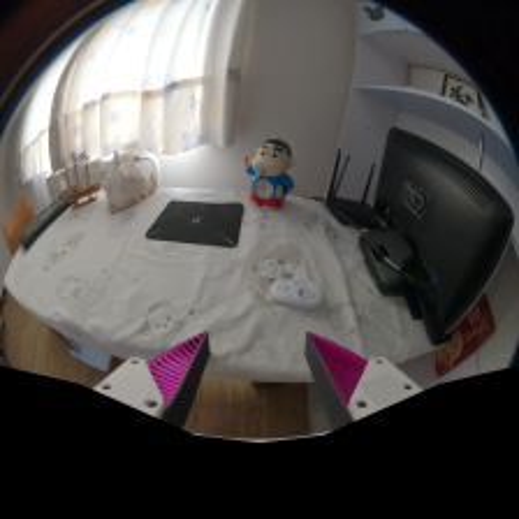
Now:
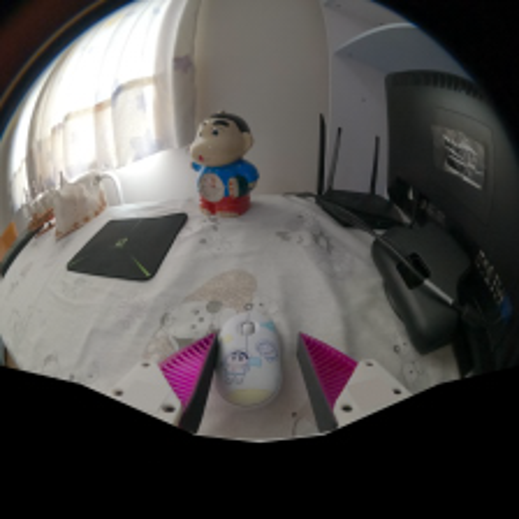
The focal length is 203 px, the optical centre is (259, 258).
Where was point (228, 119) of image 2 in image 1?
[282, 146]
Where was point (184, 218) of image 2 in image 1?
[241, 207]
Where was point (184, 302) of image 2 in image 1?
[264, 259]
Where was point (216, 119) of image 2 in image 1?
[275, 145]
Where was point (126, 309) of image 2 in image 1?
[226, 263]
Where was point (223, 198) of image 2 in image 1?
[271, 197]
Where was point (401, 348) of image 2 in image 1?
[373, 291]
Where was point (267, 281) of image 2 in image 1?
[305, 251]
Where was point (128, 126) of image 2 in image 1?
[181, 120]
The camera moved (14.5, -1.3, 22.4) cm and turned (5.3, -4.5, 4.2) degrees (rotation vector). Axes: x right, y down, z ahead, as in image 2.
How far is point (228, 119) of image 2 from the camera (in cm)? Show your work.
Same point in image 1: (282, 146)
Lens distortion: too large to triangulate
Depth by eye: about 31.8 cm
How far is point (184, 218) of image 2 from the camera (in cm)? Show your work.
Same point in image 1: (241, 207)
Lens distortion: too large to triangulate
Depth by eye: about 41.0 cm
